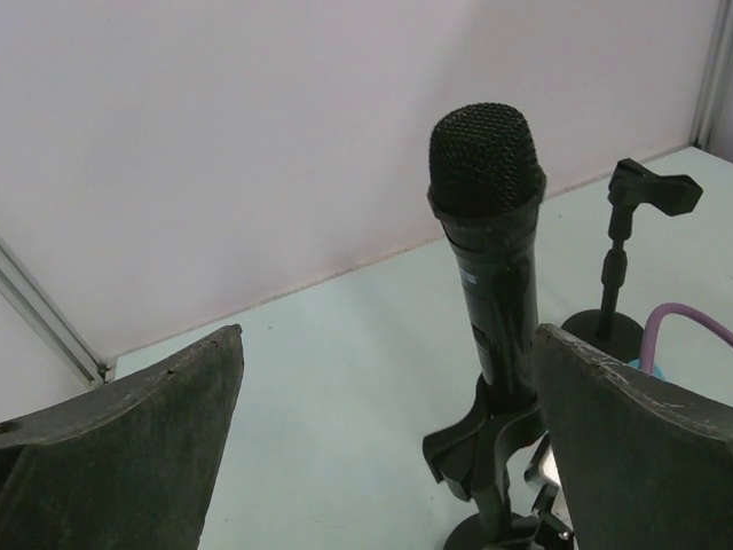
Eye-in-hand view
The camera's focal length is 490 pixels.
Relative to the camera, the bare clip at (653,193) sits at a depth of 45 centimeters.
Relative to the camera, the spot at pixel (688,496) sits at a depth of 7 centimeters.
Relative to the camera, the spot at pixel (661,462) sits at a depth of 8 centimeters.
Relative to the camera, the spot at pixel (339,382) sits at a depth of 65 centimeters.
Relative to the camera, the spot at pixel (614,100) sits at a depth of 84 centimeters.
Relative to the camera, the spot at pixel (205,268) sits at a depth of 77 centimeters.
